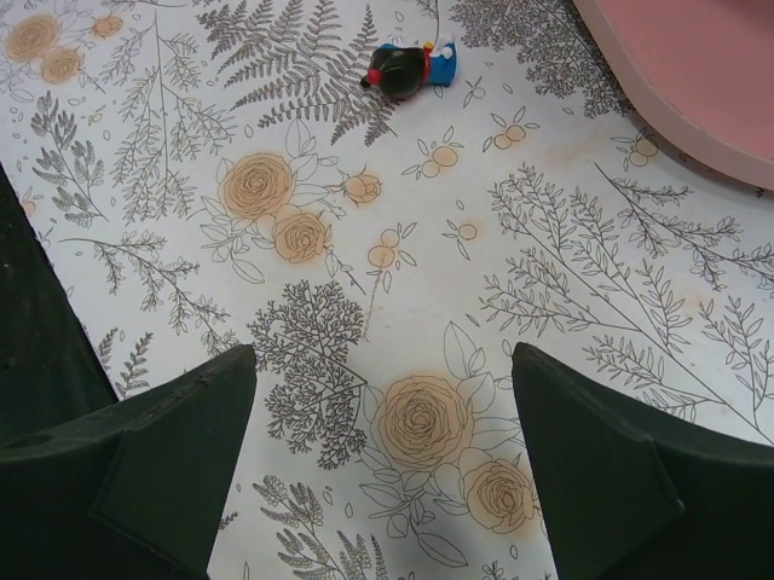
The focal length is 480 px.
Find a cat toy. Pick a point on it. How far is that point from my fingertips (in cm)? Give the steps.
Where the fingertips would meet: at (383, 356), depth ≈ 14.9 cm
Cat toy: at (399, 69), depth ≈ 22.9 cm
Ahead = object depth − fingertip depth = 22.9 − 14.9 = 8.0 cm
Right of the fingertips ≈ 0.7 cm
Down from the fingertips ≈ -12.9 cm
Straight-line distance = √(ahead² + right² + down²) = √(8.0² + 0.7² + (-12.9)²) = 15.2 cm
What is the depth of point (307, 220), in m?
0.237
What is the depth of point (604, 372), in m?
0.193
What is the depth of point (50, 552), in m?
0.064
